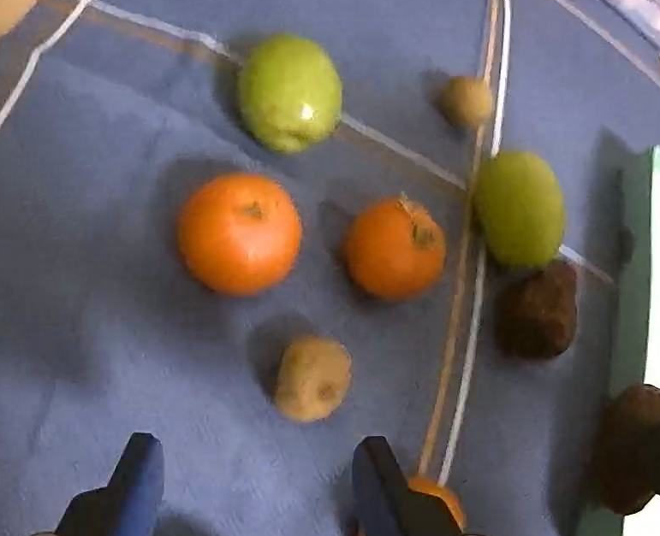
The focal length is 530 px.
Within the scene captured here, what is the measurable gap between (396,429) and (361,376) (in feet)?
0.082

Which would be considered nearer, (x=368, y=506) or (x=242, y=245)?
(x=368, y=506)

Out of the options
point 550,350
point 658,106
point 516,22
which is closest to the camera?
point 550,350

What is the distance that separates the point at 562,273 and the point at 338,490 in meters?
0.137

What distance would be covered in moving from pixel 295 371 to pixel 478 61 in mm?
208

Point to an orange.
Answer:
[433,494]

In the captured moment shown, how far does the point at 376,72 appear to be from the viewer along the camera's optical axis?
0.795ft

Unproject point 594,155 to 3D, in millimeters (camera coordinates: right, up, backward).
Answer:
(165, 71, -291)

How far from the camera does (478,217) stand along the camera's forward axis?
23.9 centimetres

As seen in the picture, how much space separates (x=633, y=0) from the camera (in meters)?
0.377

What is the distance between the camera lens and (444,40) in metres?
0.269

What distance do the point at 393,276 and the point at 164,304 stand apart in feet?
0.263

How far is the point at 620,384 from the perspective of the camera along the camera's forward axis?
22.4 centimetres

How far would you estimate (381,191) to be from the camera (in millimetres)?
222

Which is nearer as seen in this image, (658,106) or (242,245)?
(242,245)

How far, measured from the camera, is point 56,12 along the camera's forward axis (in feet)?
0.625

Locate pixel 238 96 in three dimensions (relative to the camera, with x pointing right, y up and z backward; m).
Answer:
(-0.037, 0.073, -0.210)

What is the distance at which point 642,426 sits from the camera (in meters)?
0.150
